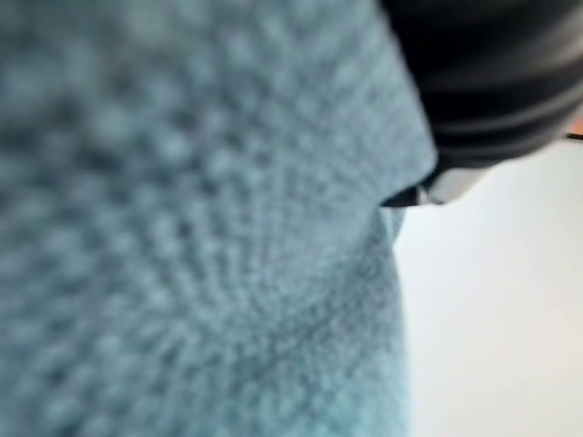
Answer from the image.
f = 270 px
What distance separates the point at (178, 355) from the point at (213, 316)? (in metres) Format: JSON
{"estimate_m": 0.011}

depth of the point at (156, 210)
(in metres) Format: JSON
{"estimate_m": 0.046}

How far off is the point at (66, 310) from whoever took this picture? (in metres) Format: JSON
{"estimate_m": 0.030}

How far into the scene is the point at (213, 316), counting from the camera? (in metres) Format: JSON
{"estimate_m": 0.068}

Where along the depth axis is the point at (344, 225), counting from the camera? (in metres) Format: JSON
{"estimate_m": 0.076}

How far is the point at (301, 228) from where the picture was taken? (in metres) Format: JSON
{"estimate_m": 0.076}

